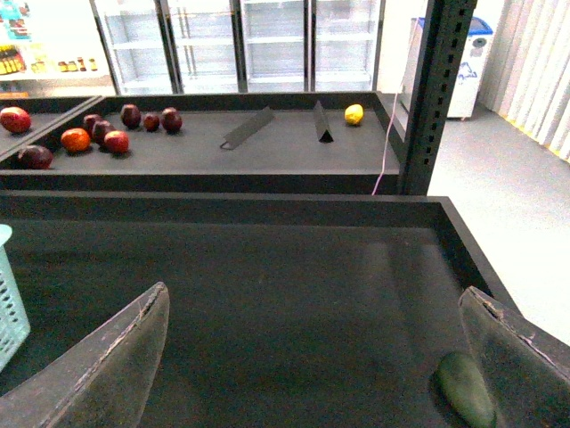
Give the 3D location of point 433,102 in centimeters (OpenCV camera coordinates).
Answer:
(27.9, -21.7, 66.5)

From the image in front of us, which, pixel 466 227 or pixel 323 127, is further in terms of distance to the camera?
pixel 323 127

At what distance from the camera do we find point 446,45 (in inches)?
23.91

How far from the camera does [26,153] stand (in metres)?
1.029

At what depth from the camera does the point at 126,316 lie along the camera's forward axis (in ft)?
0.266

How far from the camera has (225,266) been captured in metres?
0.694

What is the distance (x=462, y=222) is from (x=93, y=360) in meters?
0.731

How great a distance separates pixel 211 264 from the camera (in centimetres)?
70.0

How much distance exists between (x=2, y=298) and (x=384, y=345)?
548 mm

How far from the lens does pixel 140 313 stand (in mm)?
82

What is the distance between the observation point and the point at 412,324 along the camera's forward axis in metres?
0.569

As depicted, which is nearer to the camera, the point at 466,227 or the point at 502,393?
the point at 502,393

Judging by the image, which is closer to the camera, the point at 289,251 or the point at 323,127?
the point at 289,251

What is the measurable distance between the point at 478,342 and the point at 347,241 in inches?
26.18

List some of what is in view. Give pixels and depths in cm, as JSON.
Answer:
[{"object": "yellow lemon", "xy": [354, 114], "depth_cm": 129.1}, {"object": "basket", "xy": [11, 294], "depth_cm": 50.0}]

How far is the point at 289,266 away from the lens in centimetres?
69.1

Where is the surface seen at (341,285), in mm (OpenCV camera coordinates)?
(102, 123, 646)

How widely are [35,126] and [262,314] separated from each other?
1.375m
